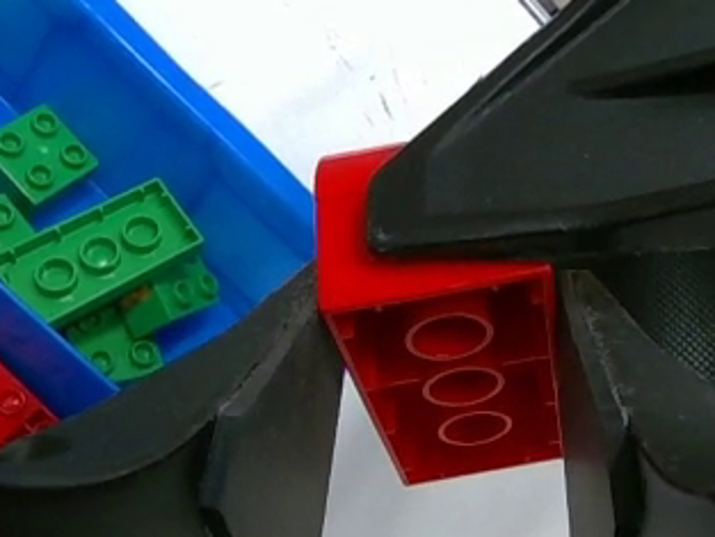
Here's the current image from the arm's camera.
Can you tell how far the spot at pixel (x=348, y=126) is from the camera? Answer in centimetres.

47 cm from the camera.

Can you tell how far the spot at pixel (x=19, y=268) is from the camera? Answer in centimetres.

32 cm from the camera.

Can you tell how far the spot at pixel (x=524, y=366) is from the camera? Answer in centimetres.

14 cm from the camera.

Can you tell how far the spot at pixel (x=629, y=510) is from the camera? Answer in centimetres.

7 cm from the camera.

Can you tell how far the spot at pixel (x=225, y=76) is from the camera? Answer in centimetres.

44 cm from the camera.

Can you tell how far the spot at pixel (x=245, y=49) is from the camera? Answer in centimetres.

45 cm from the camera.

